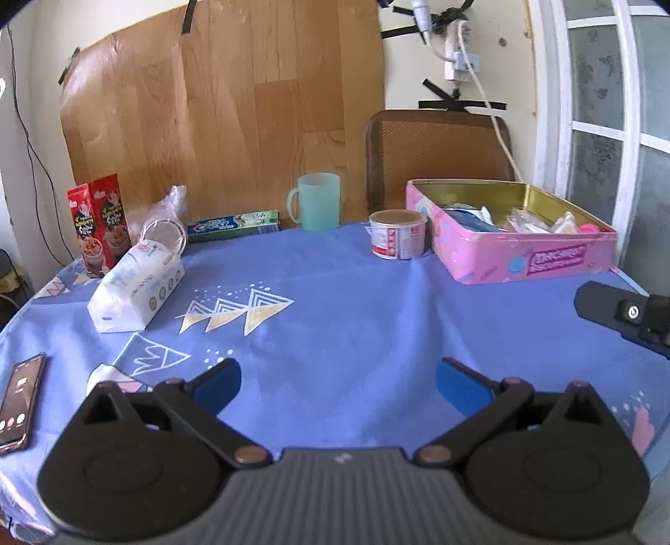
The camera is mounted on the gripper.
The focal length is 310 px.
1. How far from the camera would you say pixel <361, 216> is in inches? Digits only.
26.4
2. is pixel <308, 171> closer than 41 in to the camera
yes
3. What's the distance between pixel <361, 216> and pixel <122, 118> in inches? Digits only.
23.8
